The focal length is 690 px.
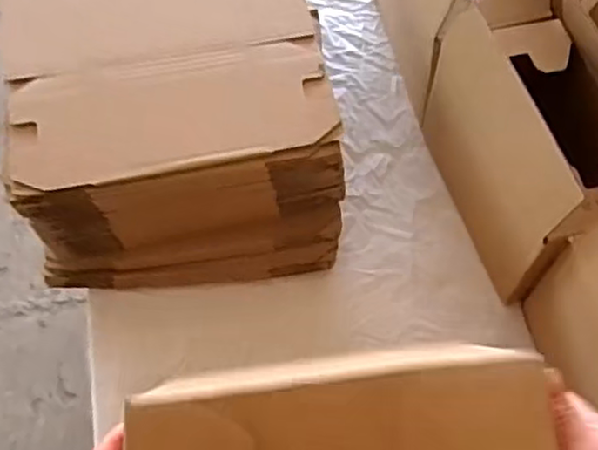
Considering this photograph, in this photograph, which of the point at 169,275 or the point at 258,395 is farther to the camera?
the point at 169,275

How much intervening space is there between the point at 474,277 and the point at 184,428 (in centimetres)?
43.6

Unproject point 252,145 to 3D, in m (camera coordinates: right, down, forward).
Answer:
(-0.041, -0.073, 0.639)

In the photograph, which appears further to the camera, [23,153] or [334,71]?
[334,71]

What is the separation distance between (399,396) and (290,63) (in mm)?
391

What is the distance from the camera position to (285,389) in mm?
363

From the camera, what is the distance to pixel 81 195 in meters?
0.621

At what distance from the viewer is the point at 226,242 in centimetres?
70.8

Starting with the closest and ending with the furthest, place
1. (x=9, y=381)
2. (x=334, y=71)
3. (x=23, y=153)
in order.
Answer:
(x=23, y=153) < (x=334, y=71) < (x=9, y=381)

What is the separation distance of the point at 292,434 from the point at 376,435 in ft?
0.148

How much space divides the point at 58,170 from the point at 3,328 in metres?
0.968

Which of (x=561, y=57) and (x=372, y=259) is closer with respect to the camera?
(x=561, y=57)

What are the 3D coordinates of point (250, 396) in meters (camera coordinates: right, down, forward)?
(-0.024, 0.087, 0.361)

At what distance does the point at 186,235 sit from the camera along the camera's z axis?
0.700 metres

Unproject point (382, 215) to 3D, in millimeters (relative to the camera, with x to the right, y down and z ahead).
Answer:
(93, -10, 757)

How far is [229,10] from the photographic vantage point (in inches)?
27.02

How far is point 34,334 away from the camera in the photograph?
1476 mm

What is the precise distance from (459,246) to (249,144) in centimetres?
25.5

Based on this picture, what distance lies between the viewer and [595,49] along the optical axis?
0.594 m

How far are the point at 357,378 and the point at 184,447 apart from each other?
94mm

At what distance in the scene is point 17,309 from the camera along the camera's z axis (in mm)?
1512

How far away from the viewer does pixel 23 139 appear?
0.632 m

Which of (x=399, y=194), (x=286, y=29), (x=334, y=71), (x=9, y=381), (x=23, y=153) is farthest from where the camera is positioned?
(x=9, y=381)
